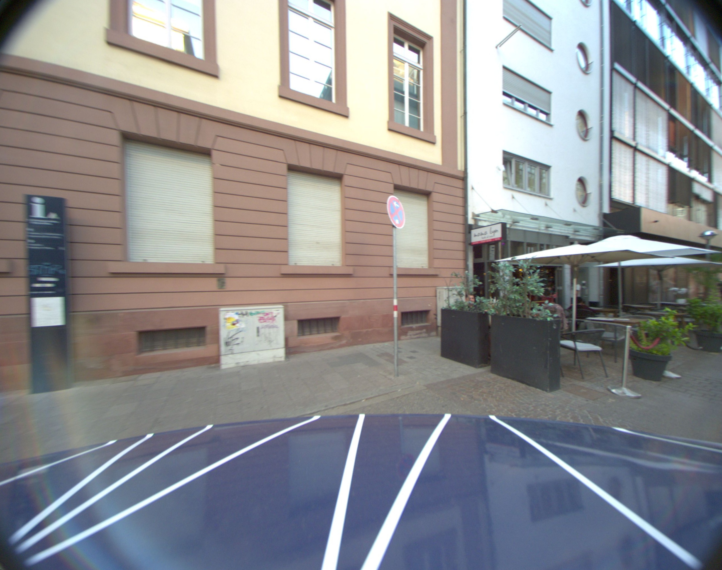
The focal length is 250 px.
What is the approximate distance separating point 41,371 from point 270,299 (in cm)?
325

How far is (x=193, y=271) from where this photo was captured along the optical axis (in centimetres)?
482

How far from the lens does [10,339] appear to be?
362cm

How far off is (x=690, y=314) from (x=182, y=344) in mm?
10788

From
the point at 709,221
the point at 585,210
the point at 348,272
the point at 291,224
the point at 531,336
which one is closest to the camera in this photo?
the point at 531,336

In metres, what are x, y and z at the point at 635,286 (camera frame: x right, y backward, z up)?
(14.00, -13.02, 0.08)

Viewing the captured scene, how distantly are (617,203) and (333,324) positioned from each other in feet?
49.6

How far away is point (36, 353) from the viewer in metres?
3.55

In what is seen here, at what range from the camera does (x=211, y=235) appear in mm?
4736

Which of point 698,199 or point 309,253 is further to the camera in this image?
point 698,199

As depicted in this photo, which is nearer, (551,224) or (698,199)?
(551,224)

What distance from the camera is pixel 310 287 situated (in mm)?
5540

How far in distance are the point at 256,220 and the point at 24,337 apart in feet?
12.3

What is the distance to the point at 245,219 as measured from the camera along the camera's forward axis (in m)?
4.99

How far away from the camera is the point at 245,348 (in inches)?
184

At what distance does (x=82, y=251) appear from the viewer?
3972mm

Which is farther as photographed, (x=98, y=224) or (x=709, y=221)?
(x=709, y=221)

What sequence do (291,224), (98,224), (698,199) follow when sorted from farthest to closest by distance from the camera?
(698,199), (291,224), (98,224)

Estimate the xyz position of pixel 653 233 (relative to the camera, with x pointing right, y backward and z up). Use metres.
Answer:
(12.64, -11.02, 2.38)

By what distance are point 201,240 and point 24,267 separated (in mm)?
2185

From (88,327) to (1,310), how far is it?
0.96 meters

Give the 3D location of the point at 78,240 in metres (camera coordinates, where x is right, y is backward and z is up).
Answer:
(-4.41, -3.94, 0.74)

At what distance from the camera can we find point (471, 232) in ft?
25.6
